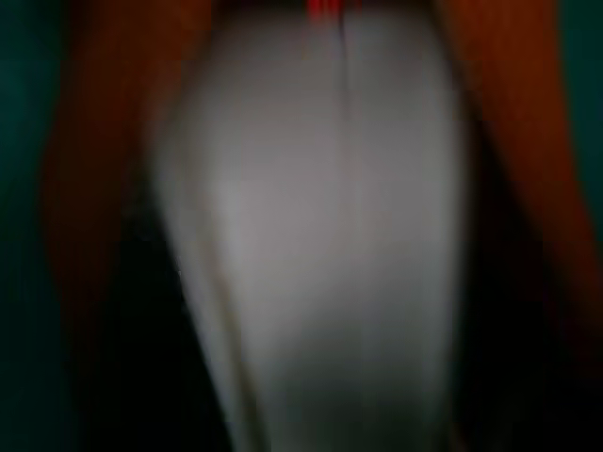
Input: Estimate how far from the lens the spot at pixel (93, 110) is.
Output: 5.7 cm.
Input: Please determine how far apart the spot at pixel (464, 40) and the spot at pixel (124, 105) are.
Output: 5.1 cm.
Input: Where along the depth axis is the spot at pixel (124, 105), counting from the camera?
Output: 5.6 cm.
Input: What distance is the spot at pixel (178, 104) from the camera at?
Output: 5.5 cm.
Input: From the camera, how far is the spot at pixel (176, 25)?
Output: 5.1 cm.
